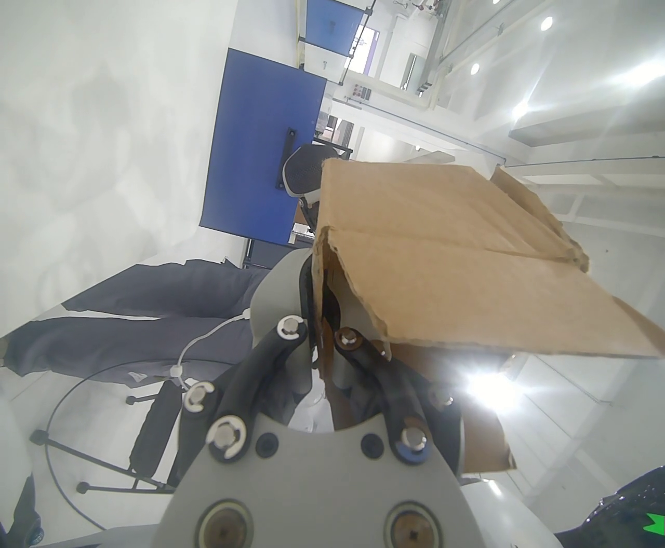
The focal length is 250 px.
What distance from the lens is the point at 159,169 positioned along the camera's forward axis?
32.3 centimetres

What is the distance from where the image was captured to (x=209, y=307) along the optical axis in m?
0.820

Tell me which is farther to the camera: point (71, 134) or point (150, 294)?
point (150, 294)

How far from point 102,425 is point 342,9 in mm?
5593

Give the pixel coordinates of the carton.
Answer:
[447, 260]

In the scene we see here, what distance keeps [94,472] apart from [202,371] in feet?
4.626

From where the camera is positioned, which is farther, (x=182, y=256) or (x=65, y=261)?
(x=182, y=256)

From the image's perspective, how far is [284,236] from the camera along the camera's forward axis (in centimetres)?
64.8

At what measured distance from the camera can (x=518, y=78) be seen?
4.430 metres

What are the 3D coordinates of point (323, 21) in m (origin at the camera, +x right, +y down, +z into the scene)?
(0.015, -4.206, 3.902)

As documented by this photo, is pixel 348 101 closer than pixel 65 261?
No

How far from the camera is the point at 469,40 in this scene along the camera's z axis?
4688 mm

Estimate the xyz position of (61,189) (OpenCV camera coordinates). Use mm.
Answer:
(-212, -68, 187)

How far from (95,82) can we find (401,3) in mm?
7953

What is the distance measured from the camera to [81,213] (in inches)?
8.41

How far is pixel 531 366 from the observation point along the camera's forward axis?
457.3 centimetres

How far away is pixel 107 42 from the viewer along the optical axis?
0.605 feet

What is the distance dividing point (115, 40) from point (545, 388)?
6.233 metres
